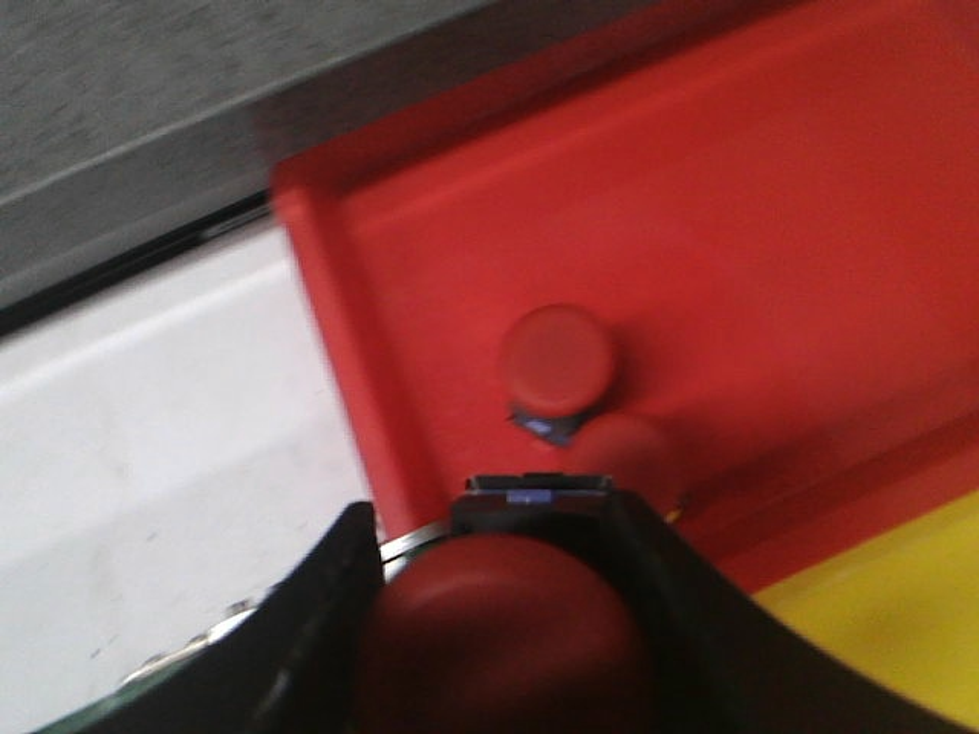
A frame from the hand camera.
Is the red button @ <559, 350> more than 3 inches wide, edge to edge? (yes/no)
No.

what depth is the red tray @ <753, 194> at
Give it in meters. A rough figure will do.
0.33

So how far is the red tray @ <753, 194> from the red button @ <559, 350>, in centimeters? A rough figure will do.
14

